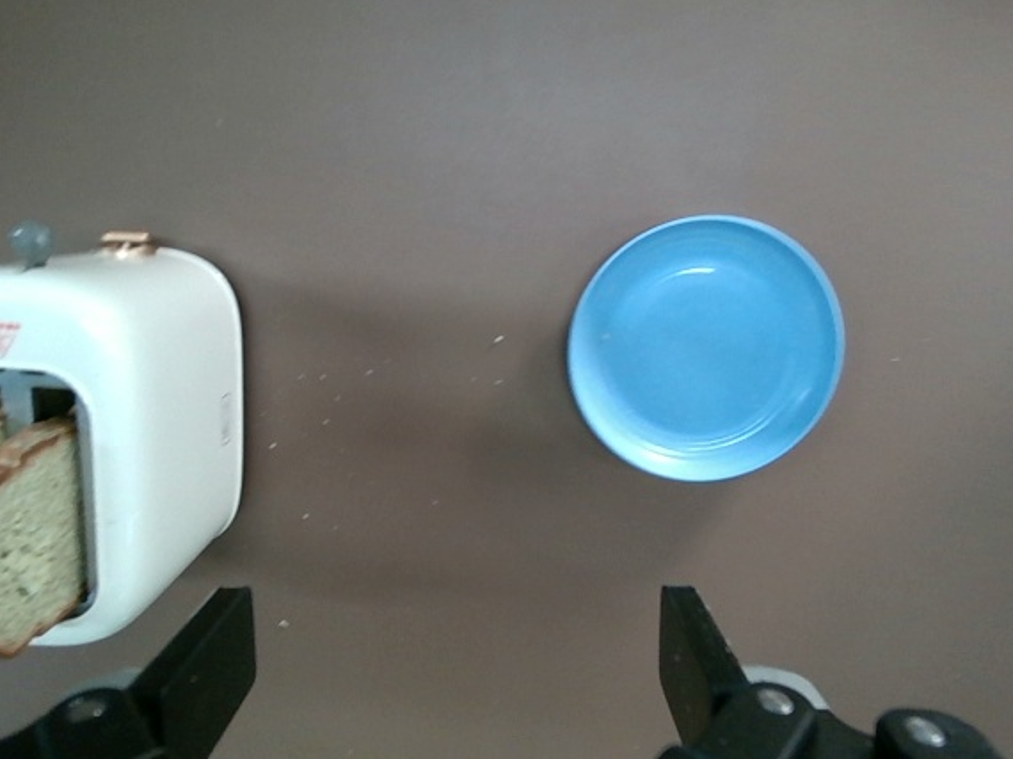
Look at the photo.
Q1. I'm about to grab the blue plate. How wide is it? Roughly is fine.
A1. 200 millimeters

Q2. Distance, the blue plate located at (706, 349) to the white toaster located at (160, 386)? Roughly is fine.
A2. 374 millimeters

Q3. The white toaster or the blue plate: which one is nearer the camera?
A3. the white toaster

